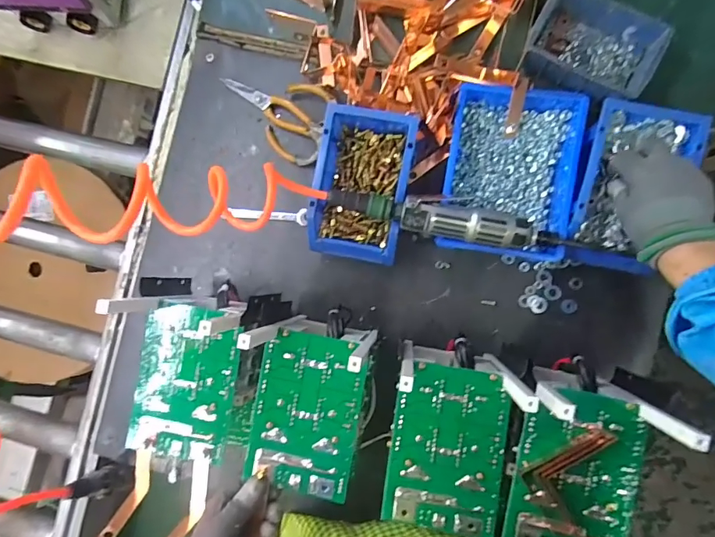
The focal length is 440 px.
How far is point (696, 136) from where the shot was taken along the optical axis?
1.542 feet

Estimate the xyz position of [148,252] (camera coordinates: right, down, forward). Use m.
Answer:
(-0.297, -0.023, 0.619)

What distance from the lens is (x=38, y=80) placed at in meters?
1.264

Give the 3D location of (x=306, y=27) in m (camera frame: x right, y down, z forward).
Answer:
(-0.068, -0.322, 0.582)

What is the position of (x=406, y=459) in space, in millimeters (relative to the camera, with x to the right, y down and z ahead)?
(50, 195, 446)

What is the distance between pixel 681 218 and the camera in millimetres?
407

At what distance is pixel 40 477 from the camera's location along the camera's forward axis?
903mm

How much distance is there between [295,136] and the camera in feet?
1.955

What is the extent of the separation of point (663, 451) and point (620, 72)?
1.111 meters

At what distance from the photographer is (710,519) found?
114.4 centimetres

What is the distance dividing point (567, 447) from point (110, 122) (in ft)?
3.222

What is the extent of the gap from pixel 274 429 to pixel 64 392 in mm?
700

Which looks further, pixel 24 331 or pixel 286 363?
pixel 24 331

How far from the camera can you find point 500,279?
1.855 feet

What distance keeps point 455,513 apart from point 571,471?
121 millimetres

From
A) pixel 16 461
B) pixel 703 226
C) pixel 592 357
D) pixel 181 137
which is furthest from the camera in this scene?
pixel 16 461

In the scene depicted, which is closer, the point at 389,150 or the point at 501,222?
the point at 501,222

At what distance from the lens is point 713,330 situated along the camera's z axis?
0.357 meters

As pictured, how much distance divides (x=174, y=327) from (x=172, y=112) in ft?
1.112

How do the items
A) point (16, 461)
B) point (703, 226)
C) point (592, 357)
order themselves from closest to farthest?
point (703, 226) < point (592, 357) < point (16, 461)

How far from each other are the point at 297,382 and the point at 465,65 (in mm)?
442

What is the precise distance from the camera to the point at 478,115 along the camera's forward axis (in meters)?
0.541

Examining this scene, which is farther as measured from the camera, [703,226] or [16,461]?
[16,461]
